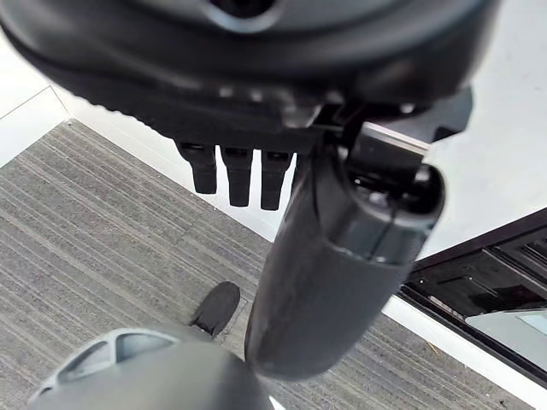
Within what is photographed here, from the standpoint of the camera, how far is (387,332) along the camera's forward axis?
2.195 feet

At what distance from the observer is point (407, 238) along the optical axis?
0.198ft

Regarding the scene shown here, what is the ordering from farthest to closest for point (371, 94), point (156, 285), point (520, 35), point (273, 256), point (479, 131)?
point (156, 285) → point (479, 131) → point (520, 35) → point (273, 256) → point (371, 94)

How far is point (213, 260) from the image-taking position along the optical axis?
663 millimetres

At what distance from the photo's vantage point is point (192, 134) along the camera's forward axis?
78 millimetres

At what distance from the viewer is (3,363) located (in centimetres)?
51.4

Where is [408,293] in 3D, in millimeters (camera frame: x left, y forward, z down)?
(-261, 555, 169)

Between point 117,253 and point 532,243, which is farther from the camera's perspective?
point 117,253

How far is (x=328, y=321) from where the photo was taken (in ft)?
0.257

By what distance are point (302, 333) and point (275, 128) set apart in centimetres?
6.3

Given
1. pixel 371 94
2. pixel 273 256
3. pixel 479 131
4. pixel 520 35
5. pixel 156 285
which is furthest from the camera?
pixel 156 285

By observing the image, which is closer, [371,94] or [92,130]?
[371,94]

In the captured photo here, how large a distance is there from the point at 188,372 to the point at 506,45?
10.54 inches

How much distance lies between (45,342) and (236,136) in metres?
0.731

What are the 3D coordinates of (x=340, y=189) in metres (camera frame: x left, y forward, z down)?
(-0.013, 0.060, -0.006)

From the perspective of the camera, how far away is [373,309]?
0.251 feet

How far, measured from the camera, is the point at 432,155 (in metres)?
0.258

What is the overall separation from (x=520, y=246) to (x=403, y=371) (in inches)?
19.29

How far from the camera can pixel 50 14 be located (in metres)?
0.044

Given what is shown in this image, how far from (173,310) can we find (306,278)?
0.628 metres

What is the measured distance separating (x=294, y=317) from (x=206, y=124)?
62 millimetres

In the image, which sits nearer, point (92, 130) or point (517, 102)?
point (517, 102)

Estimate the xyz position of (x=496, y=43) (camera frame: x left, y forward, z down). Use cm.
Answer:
(-13.6, 16.7, -10.9)
